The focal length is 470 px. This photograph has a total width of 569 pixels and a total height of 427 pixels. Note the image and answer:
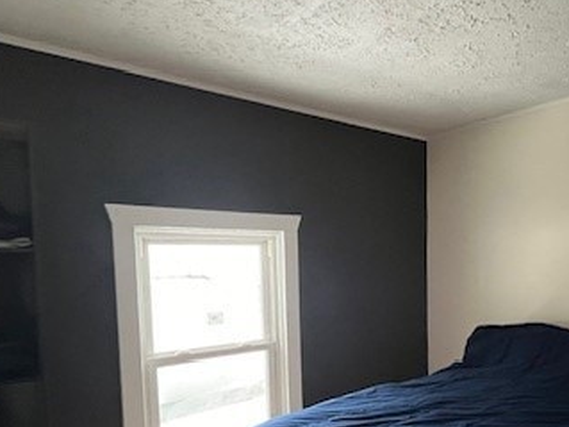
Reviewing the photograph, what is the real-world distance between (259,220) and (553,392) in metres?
1.90

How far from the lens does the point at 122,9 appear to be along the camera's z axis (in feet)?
6.94

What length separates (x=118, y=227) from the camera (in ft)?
8.24

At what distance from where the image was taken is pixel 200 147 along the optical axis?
2.80 meters

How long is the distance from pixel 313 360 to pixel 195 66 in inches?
71.6

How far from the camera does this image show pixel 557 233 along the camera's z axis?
9.05 feet

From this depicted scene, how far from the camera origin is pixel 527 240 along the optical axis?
2933 millimetres

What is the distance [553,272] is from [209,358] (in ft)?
7.23

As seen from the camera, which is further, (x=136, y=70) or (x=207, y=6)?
(x=136, y=70)

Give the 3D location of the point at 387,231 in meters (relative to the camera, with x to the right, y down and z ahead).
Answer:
(0.79, 0.14, 3.46)

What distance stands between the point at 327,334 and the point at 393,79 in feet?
5.37

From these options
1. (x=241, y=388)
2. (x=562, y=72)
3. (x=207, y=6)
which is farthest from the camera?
(x=241, y=388)

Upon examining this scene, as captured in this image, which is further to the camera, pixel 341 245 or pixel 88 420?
pixel 341 245

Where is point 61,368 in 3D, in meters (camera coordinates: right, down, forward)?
(-1.00, 0.74, 2.33)

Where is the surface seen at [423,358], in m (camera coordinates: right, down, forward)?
(1.12, 1.16, 3.54)

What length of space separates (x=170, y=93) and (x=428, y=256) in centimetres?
214

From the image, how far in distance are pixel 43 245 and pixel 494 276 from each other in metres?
2.66

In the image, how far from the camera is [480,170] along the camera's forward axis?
3.30 metres

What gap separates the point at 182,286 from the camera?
9.15ft

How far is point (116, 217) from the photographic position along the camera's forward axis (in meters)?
2.51

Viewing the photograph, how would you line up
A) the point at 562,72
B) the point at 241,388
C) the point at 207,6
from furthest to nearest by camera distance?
the point at 241,388, the point at 562,72, the point at 207,6

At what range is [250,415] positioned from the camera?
2.91 m
